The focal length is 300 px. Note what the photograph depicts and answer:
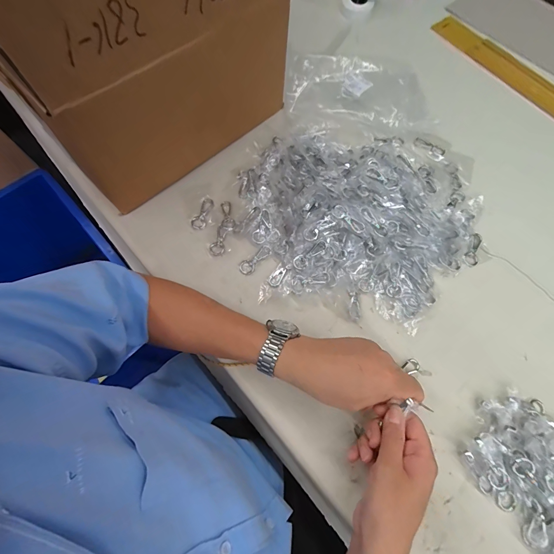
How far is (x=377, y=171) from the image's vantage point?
1.670 feet

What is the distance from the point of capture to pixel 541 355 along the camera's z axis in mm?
436

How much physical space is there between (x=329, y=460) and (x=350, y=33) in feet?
2.781

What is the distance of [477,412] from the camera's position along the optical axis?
15.73 inches

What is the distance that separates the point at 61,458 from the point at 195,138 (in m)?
0.477

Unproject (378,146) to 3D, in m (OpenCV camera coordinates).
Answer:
(0.187, -0.240, 0.562)

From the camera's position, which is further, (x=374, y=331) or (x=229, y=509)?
(x=374, y=331)

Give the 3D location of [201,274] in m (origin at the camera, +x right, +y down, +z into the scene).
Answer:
(-0.115, -0.003, 0.468)

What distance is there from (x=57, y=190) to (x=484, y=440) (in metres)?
1.044

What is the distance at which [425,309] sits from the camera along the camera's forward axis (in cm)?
44.7

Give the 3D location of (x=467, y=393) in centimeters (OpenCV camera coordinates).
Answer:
(25.5, 15.6, 40.9)

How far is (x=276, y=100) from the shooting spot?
23.20 inches

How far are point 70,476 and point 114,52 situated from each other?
15.32 inches

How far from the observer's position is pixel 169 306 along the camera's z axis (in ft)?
1.213

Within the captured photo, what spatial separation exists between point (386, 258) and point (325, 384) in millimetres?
225

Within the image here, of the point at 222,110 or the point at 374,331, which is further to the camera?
the point at 222,110

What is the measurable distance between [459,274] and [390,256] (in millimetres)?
124

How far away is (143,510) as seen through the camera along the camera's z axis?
0.694 ft

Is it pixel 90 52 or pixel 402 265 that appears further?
pixel 402 265

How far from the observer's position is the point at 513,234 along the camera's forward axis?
0.503 meters

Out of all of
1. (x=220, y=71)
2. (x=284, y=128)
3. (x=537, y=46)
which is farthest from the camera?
(x=537, y=46)

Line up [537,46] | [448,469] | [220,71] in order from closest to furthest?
[448,469] → [220,71] → [537,46]

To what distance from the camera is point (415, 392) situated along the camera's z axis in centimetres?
34.0
